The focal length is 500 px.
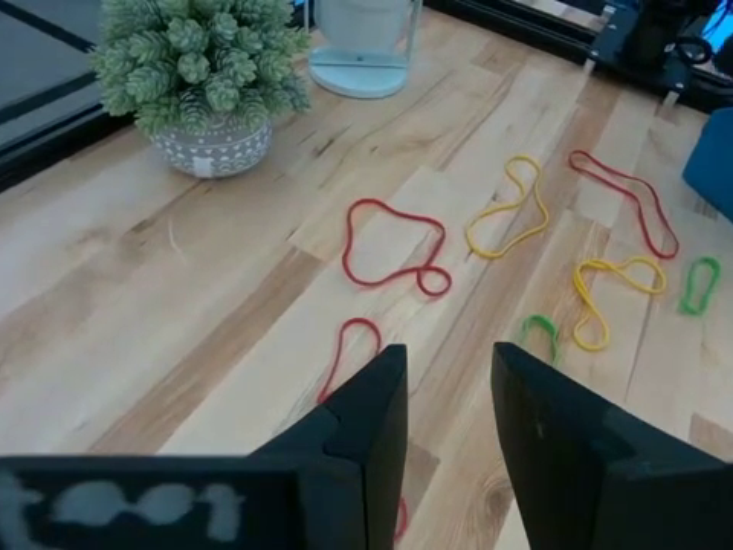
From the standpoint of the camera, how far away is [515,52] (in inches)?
24.21

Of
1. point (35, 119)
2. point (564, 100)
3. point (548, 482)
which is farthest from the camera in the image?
point (35, 119)

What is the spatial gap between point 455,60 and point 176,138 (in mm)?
366

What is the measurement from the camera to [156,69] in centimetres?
31.8

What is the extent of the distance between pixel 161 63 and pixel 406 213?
19.8 centimetres

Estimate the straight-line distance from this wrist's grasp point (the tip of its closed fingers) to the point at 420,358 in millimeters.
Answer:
211

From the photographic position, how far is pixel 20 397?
279mm

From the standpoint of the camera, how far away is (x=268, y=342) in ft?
1.028

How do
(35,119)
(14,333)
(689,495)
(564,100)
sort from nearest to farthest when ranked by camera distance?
(689,495) → (14,333) → (564,100) → (35,119)

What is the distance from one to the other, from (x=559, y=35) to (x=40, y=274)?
2.072 feet

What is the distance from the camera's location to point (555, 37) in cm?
62.1

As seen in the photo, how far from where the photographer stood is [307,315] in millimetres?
329

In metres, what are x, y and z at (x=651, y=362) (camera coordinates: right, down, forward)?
(0.199, 0.061, 0.328)

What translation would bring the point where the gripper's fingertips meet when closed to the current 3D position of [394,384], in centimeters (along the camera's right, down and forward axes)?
(-1.5, -0.2, -2.5)

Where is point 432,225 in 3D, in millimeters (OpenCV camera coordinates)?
(54, -40, 396)

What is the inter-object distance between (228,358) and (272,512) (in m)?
0.280

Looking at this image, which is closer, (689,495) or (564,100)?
(689,495)

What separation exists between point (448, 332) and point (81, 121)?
33.4cm

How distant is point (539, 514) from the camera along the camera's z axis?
0.077 metres

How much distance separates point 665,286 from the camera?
1.235 feet

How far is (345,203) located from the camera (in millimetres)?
402

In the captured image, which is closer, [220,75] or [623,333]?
[220,75]

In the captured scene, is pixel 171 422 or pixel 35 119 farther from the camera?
pixel 35 119

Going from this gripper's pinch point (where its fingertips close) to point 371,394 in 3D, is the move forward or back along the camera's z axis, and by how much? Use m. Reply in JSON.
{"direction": "back", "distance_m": 0.029}

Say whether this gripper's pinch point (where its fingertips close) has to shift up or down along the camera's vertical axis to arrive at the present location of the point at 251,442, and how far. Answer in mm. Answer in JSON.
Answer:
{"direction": "down", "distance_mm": 70}

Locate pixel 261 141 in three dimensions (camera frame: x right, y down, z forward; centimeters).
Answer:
(-8.0, -10.4, 39.3)

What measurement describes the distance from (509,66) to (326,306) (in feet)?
1.390
